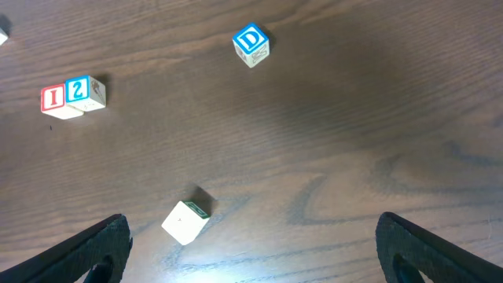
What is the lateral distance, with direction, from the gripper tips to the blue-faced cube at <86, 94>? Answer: left 18.4 centimeters
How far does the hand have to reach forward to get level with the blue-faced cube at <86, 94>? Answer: 20.7 centimeters
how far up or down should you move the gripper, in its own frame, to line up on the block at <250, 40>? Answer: up 5.5 centimeters
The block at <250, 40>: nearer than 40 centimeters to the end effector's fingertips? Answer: yes
